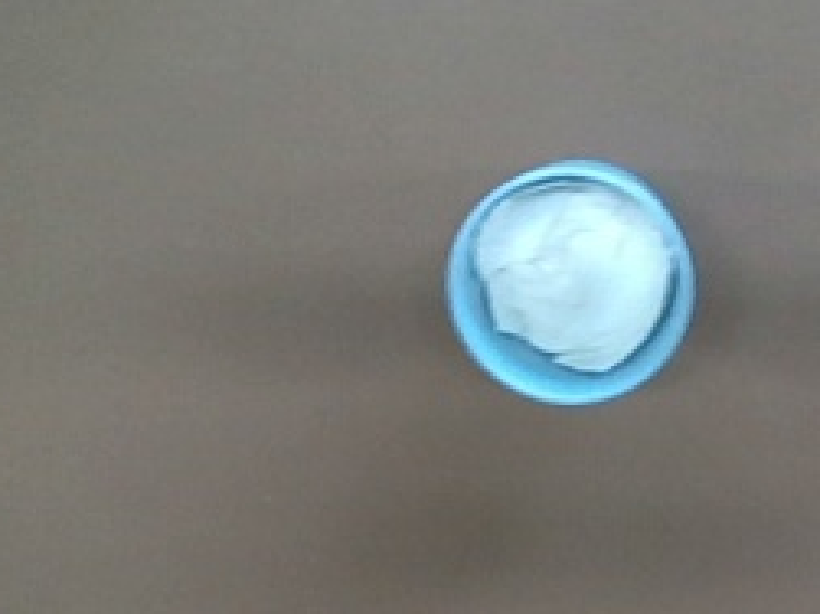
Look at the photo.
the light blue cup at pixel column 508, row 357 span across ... 8.5 centimeters
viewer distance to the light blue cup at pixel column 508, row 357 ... 44.1 centimeters
